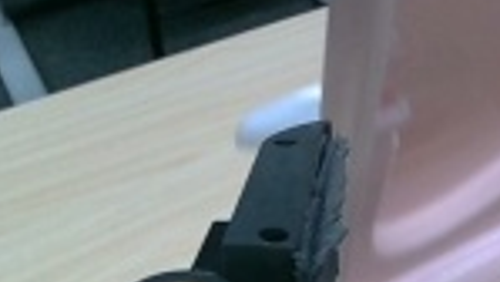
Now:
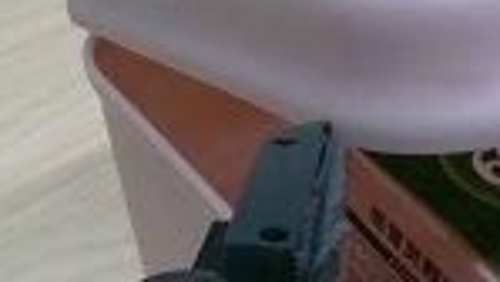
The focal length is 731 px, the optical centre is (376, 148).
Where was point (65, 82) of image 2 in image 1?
out of view
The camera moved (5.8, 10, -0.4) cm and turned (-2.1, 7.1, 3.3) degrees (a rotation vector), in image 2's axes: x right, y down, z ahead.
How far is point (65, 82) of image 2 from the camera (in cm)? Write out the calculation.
In image 1: out of view, so can't triangulate
Estimated depth ≈ 38.5 cm
